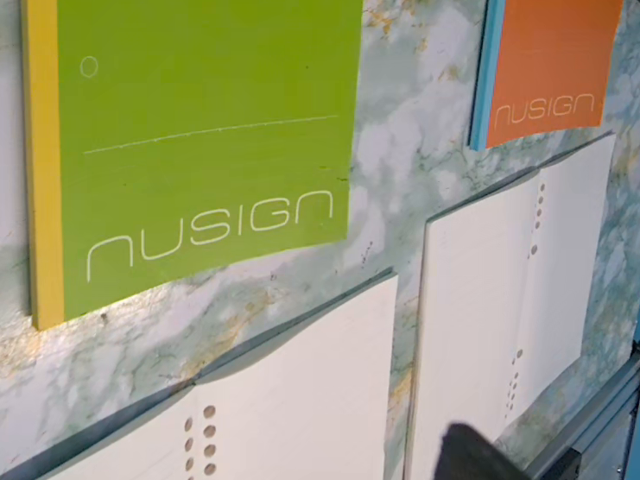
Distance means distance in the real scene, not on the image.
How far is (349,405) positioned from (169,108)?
0.719 ft

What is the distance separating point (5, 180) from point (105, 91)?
0.04 metres

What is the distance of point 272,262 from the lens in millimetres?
285

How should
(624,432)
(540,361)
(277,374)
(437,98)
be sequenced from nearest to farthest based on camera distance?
(277,374) < (437,98) < (540,361) < (624,432)

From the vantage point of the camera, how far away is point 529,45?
41.9cm

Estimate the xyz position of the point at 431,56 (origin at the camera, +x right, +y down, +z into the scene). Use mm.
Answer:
(58, -96, 340)

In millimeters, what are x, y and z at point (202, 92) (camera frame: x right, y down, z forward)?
(-43, -52, 213)

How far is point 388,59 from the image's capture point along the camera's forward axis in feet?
1.02

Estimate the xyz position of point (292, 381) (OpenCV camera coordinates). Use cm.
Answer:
(-1.7, 6.4, 31.5)

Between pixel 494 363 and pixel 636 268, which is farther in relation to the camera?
pixel 636 268

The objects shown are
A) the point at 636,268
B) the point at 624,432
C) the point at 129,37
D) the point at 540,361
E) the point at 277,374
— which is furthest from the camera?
the point at 624,432

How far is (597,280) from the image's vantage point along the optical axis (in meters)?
0.69

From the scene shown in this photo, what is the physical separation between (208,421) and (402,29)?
203 mm

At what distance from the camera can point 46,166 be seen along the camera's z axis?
16.9 centimetres

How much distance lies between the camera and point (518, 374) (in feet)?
1.88

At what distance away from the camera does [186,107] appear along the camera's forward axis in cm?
20.9

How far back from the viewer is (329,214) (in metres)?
0.28

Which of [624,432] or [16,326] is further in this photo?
[624,432]

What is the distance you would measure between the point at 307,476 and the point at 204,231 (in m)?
0.17

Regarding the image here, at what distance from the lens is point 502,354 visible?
0.53 m

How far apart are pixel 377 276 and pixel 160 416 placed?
0.516 ft

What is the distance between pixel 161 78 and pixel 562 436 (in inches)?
25.43

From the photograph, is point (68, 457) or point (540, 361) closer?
point (68, 457)
